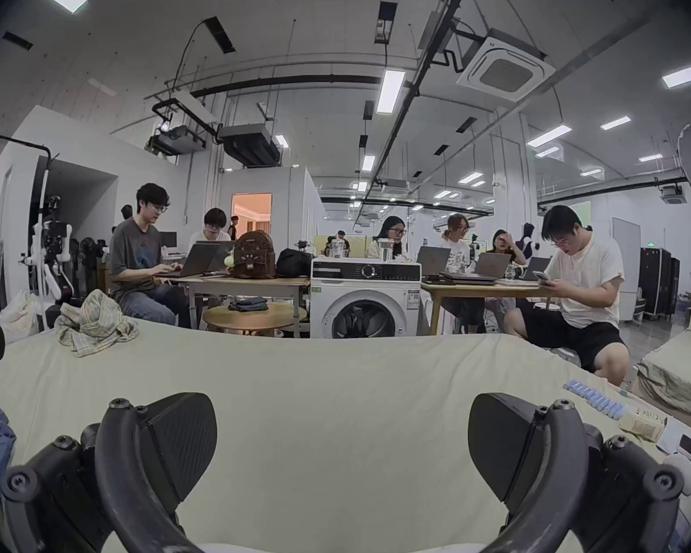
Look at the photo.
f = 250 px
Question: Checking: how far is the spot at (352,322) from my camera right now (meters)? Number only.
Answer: 1.356

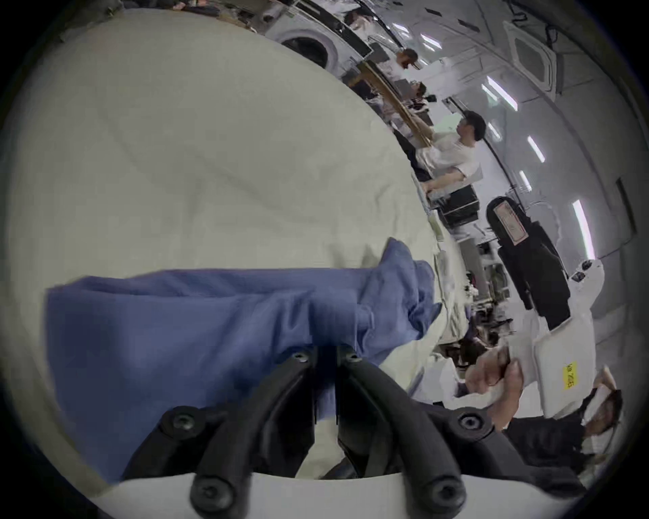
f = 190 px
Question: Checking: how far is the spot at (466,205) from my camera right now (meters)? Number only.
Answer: 4.713

